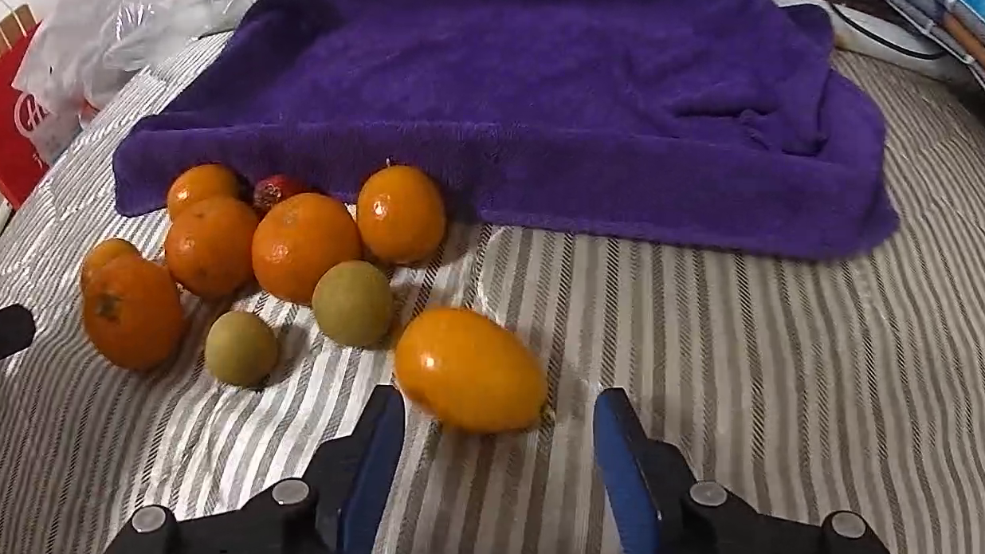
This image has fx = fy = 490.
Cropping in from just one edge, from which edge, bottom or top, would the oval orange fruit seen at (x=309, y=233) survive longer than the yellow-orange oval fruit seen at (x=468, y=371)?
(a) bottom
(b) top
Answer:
a
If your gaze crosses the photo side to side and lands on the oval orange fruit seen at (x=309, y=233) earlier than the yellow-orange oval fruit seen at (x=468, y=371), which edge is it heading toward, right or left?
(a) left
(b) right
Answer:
b
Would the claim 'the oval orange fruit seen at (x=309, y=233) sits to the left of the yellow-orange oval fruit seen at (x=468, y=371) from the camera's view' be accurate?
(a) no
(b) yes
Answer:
b
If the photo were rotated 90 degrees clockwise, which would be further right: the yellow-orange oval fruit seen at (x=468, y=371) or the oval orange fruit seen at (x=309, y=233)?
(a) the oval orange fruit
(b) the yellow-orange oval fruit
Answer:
a
